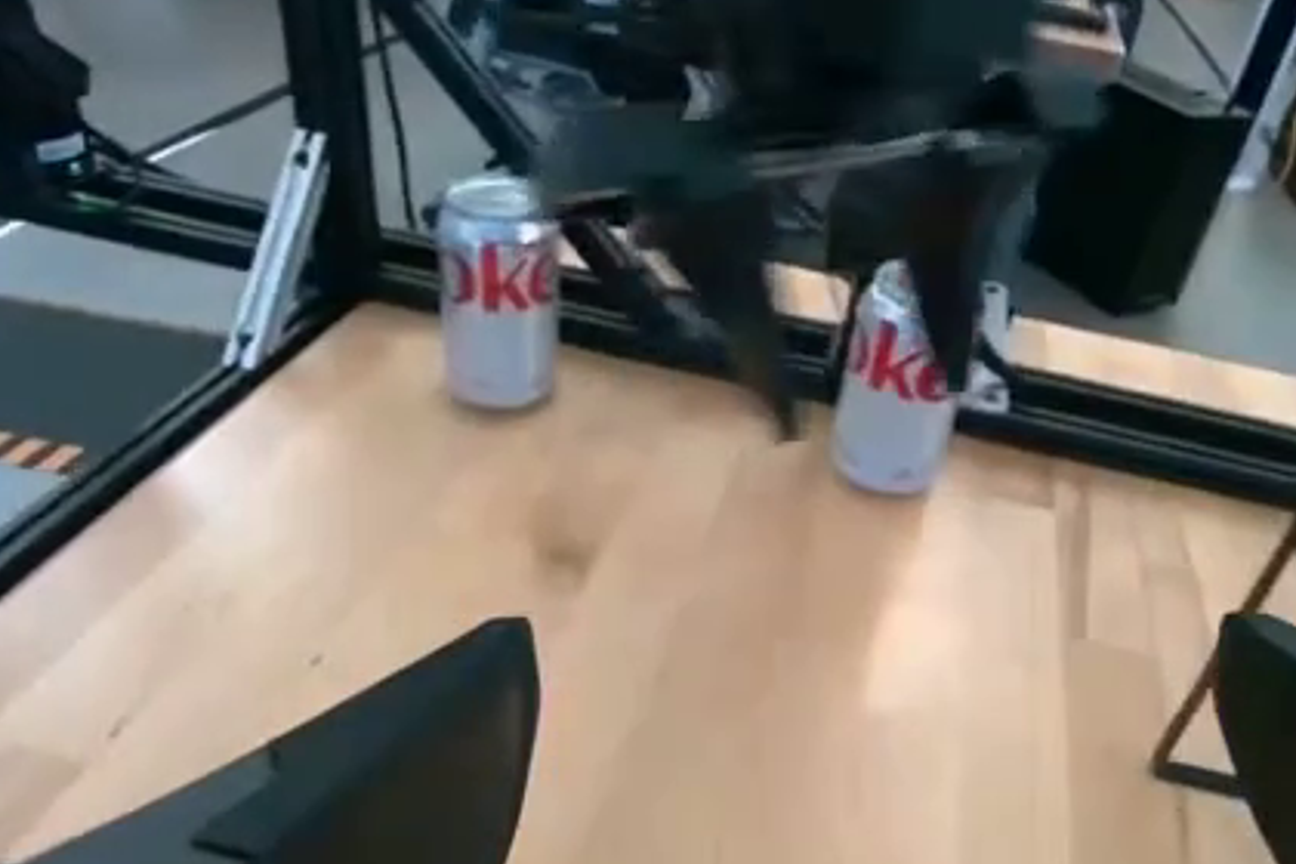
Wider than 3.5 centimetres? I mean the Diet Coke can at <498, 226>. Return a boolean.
True

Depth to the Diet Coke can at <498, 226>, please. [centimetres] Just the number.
52.3

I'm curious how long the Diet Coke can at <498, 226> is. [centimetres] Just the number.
13.0

